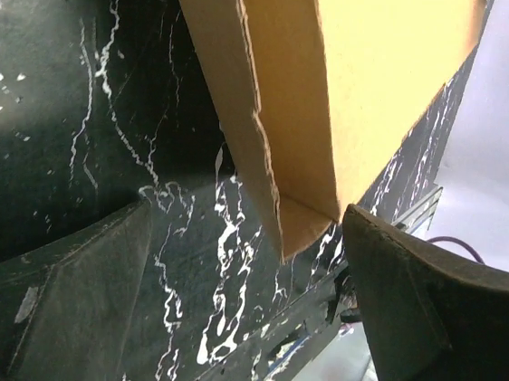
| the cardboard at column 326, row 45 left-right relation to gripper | right |
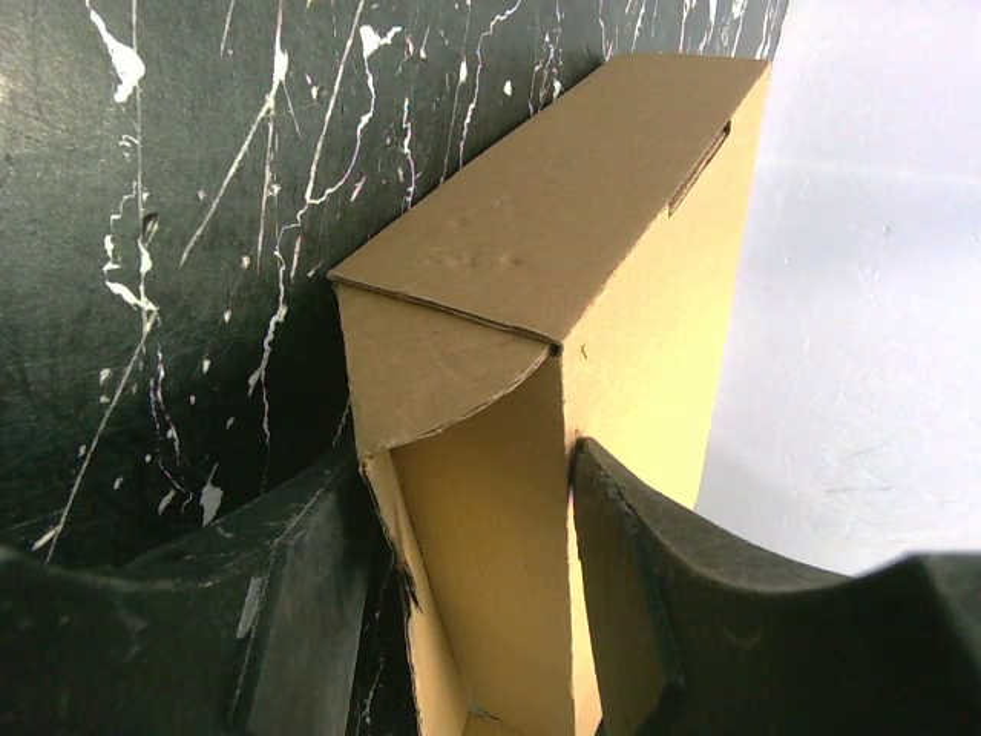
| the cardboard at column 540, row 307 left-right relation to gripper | right |
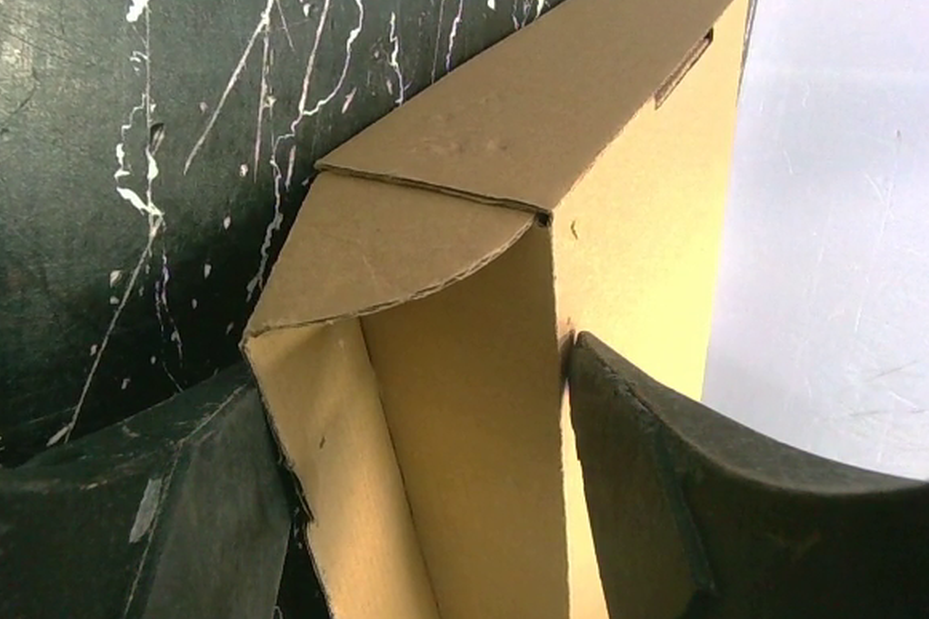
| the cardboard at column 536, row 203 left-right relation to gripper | right |
